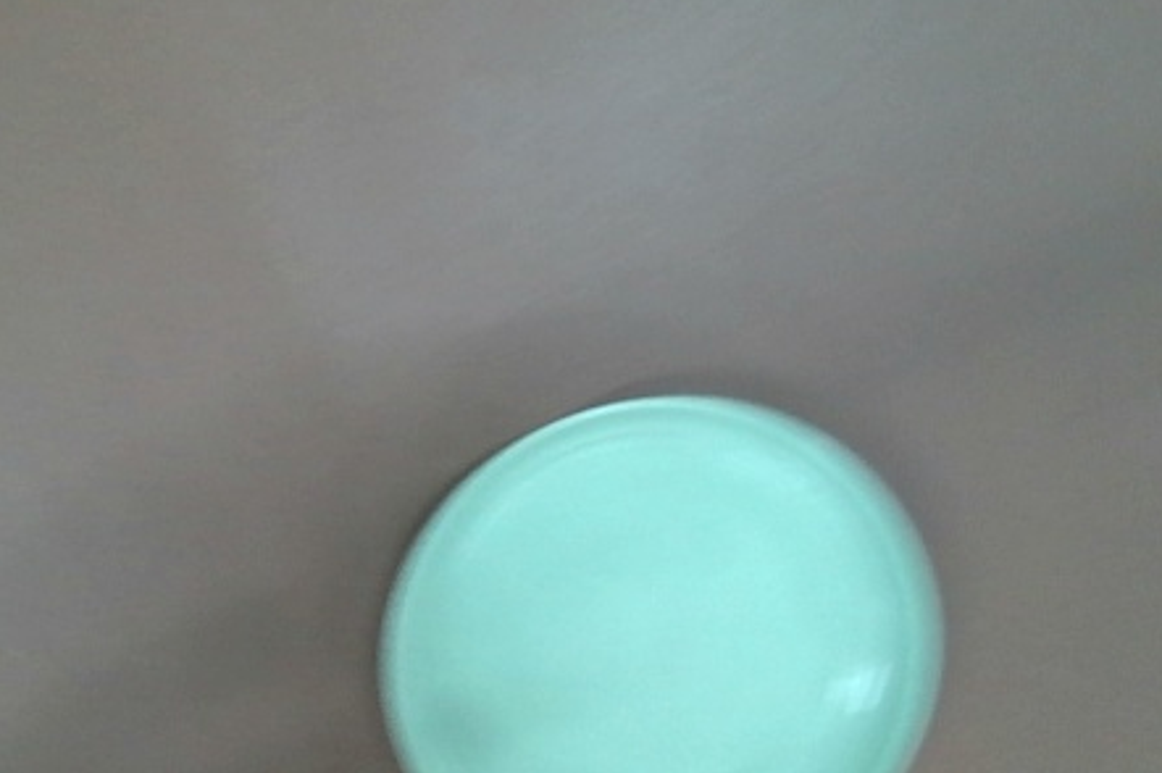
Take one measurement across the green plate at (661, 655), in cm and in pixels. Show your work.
Physical size ≈ 20.2 cm
Edge pixels: (382, 653), (939, 653)
Size in the image = 939 - 382 = 557 px
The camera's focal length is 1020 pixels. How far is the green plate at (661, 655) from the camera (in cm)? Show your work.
Depth = focal length · physical size / size in the image = 1020 · 20.2 / 557 = 37.0 cm
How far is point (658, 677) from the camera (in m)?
0.394
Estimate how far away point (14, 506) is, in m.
0.388
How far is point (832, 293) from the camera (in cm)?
36.5
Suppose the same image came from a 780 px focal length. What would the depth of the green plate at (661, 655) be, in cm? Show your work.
Depth = focal length · physical size / size in the image = 780 · 20.2 / 557 = 28.3 cm
